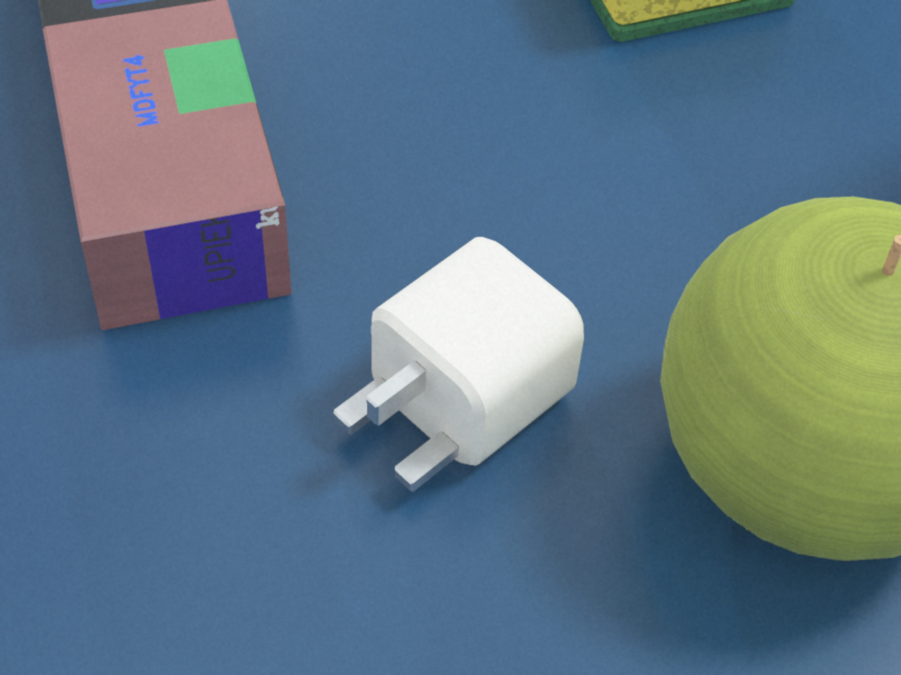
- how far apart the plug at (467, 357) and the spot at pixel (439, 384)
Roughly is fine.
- 10 millimeters
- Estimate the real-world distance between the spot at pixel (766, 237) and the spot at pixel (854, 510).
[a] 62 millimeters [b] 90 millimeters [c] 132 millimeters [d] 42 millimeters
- a
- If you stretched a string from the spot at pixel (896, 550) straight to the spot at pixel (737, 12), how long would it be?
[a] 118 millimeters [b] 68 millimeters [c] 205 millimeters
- c
